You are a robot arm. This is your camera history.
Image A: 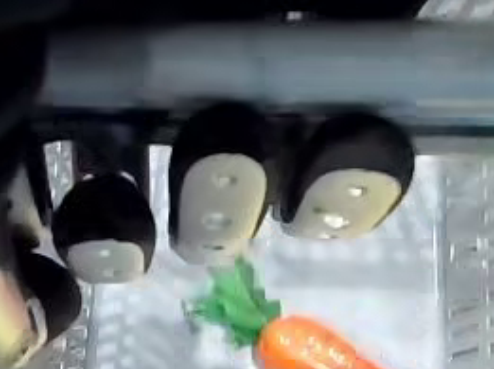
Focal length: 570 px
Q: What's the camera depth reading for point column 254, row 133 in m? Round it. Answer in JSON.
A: {"estimate_m": 0.09}
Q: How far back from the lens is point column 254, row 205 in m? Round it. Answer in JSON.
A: {"estimate_m": 0.09}
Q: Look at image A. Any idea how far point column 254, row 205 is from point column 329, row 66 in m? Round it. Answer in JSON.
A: {"estimate_m": 0.02}
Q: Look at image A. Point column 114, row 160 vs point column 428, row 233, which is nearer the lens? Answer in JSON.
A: {"estimate": "point column 114, row 160"}
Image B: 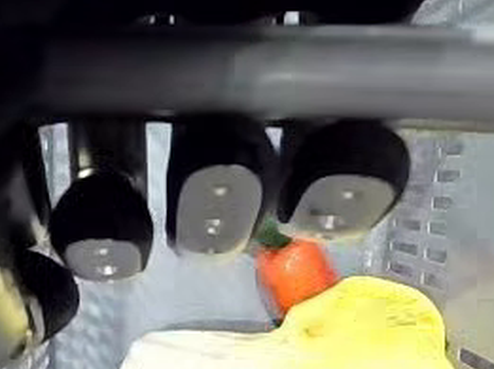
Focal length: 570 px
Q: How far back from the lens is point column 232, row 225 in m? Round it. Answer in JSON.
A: {"estimate_m": 0.10}
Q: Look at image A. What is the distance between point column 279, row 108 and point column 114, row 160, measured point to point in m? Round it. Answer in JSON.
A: {"estimate_m": 0.03}
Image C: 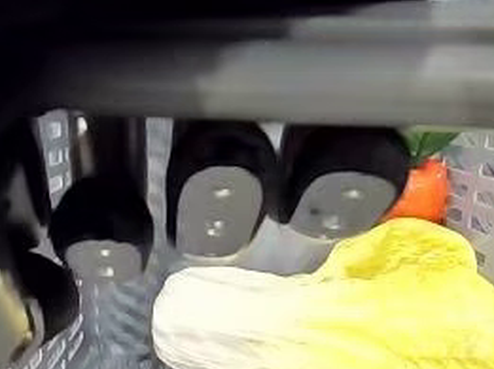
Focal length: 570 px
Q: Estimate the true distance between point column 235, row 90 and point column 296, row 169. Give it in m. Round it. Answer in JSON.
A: {"estimate_m": 0.02}
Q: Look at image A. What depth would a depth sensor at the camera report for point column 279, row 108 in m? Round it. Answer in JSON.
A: {"estimate_m": 0.09}
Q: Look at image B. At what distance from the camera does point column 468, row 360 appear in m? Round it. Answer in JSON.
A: {"estimate_m": 0.30}
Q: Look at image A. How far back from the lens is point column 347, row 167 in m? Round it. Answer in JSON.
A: {"estimate_m": 0.09}
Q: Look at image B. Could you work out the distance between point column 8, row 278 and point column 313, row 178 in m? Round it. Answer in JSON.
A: {"estimate_m": 0.05}
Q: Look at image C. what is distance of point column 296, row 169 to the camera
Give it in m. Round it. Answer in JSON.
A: {"estimate_m": 0.09}
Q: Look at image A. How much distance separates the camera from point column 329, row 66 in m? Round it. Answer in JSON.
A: {"estimate_m": 0.08}
